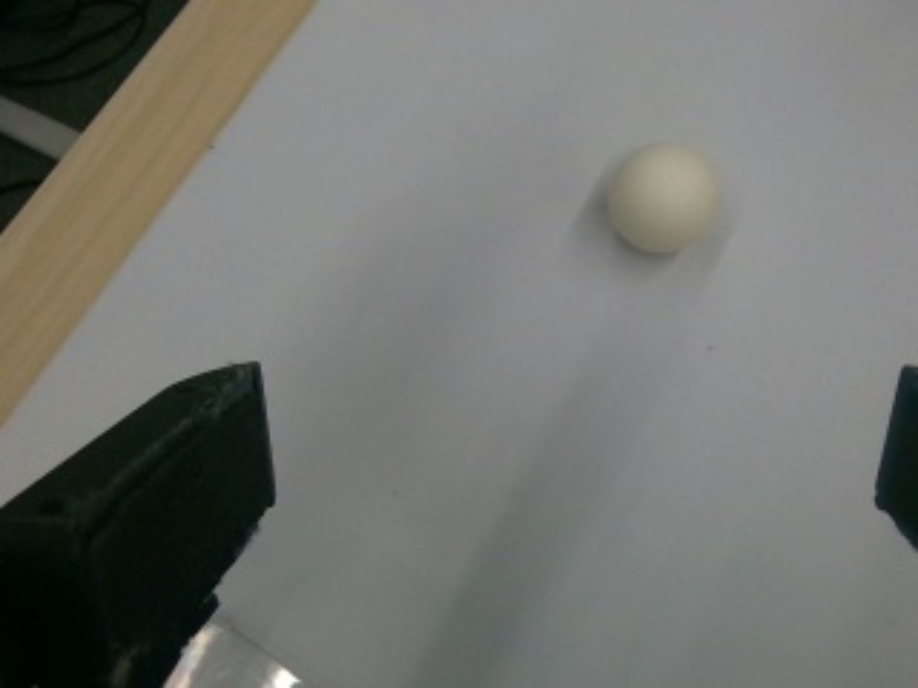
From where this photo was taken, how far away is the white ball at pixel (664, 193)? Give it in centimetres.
22.0 centimetres
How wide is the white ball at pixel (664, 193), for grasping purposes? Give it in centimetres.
4.0 centimetres
